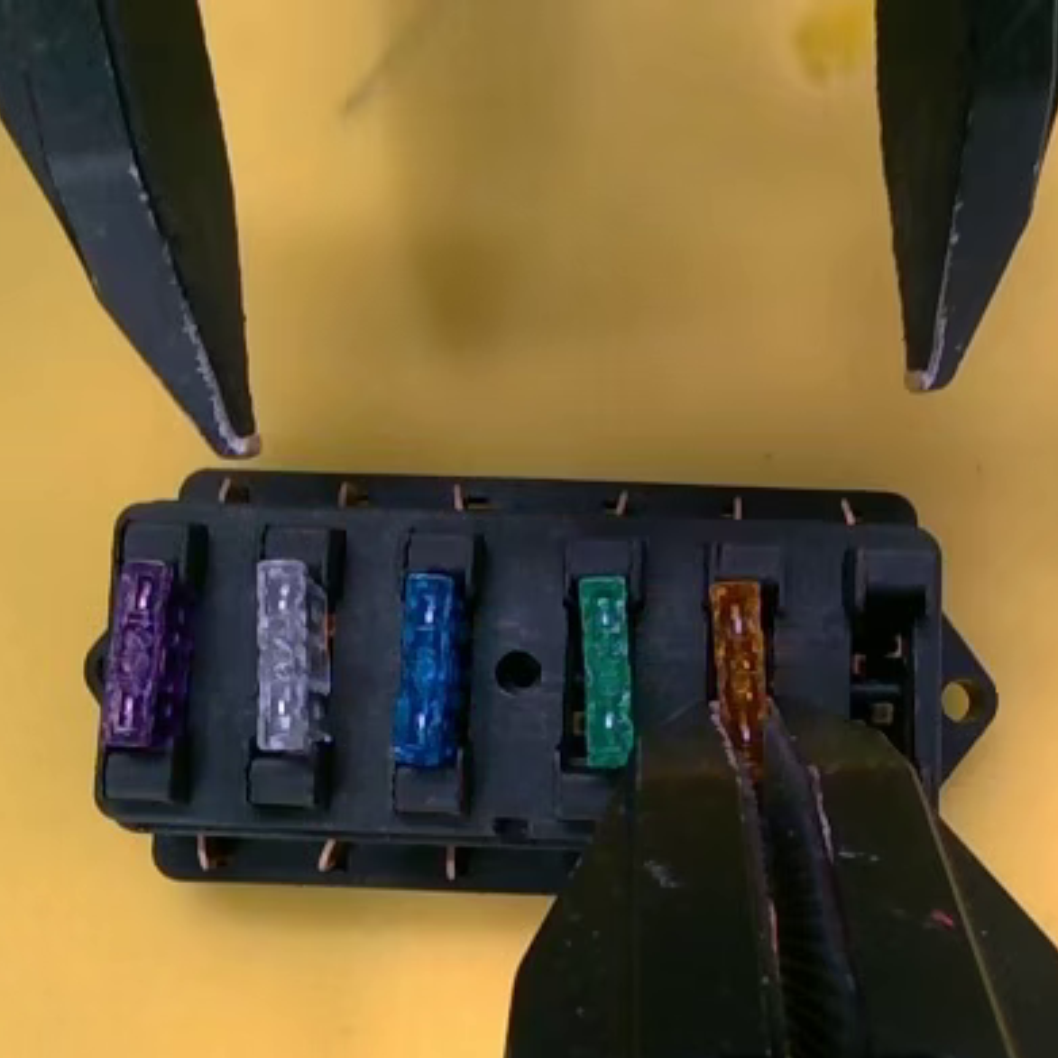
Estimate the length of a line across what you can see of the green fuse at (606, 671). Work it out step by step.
Physical size ≈ 1.9 cm
Endpoints: (601, 576), (611, 766)
Size in the image = sqrt((611 - 601)^2 + (766 - 576)^2) = 190 px
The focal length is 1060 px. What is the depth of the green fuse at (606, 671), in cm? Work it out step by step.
Depth = focal length * physical size / size in the image = 1060 * 1.9 / 190 = 10.6 cm
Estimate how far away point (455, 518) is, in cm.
11.2
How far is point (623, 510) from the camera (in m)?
0.130
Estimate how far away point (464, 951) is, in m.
0.130
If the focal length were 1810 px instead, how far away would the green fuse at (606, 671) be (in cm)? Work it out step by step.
Depth = focal length * physical size / size in the image = 1810 * 1.9 / 190 = 18.1 cm
